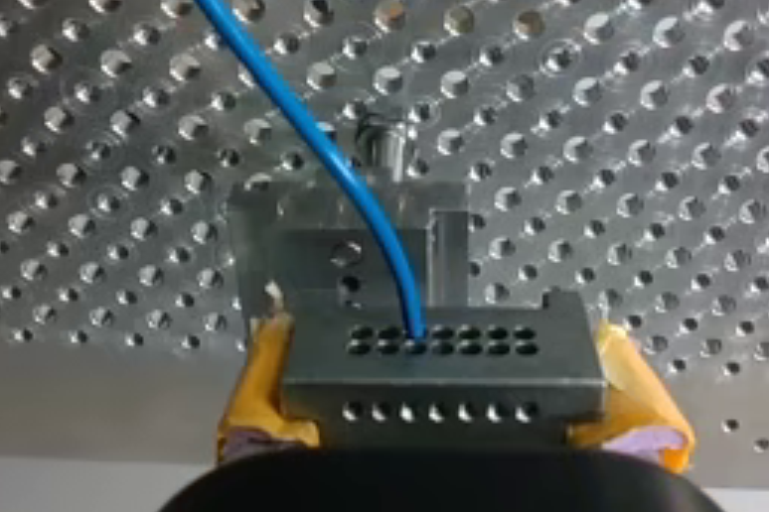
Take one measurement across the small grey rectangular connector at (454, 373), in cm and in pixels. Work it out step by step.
Physical span: about 4.0 cm
Edge pixels: (283, 383), (598, 365)
Span in pixels = sqrt((598 - 283)^2 + (383 - 365)^2) = 316 px
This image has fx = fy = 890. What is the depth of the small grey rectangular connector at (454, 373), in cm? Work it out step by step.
Distance from the camera = focal length * physical span / span in pixels = 890 * 4.0 / 316 = 11.3 cm
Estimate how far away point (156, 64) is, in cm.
26.8
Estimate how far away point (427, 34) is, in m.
0.262
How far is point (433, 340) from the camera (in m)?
0.120
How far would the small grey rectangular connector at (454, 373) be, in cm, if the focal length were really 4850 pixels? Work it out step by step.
Distance from the camera = focal length * physical span / span in pixels = 4850 * 4.0 / 316 = 61.4 cm
